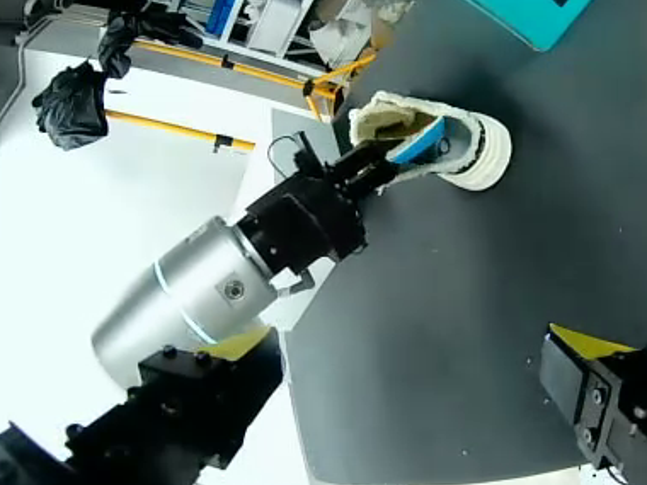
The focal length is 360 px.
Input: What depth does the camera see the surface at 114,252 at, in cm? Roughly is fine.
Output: 152 centimetres.
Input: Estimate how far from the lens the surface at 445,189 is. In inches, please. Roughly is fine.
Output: 15 inches.
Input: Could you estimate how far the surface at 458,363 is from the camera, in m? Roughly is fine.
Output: 0.34 metres.
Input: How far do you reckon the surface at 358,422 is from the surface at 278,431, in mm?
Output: 1052 millimetres.
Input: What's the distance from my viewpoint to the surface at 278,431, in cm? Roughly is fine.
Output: 139 centimetres.
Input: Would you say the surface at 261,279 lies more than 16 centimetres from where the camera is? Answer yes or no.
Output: Yes.
